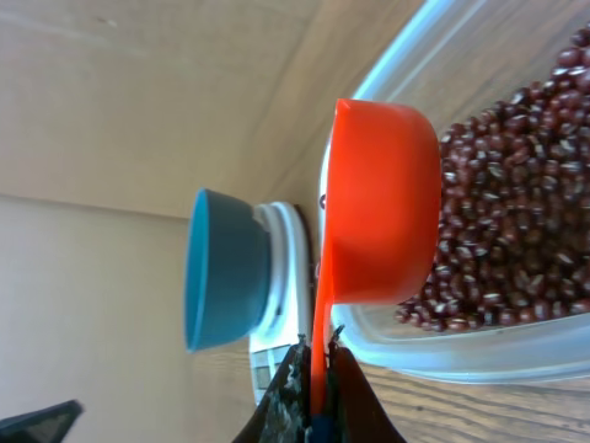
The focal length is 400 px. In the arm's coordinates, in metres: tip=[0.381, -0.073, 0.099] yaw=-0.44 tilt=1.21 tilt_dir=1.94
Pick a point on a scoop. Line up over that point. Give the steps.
Scoop: at (384, 196)
Where the gripper would land: (461, 360)
Gap right in the image ≈ 0.017 m (as if seen from straight overhead; perspective puts the point's pixel left of the landing spot)
Gap up in the image ≈ 0.038 m
Image right, in the arm's axes = (cos(yaw), sin(yaw)) = (cos(-0.44), sin(-0.44)) = (0.905, -0.426)
Image up, in the arm's axes = (-sin(yaw), cos(yaw)) = (0.426, 0.905)
Move = gap right * image right + gap up * image up = 0.017 * (0.905, -0.426) + 0.038 * (0.426, 0.905) = (0.032, 0.027) m
Target = tip + move = (0.381, -0.073) + (0.032, 0.027) = (0.413, -0.046) m
Distance to move = sqrt(0.032^2 + 0.027^2) = 0.042 m
Lined up before moving (within 0.02 m)? 0.042 >= 0.02, so no
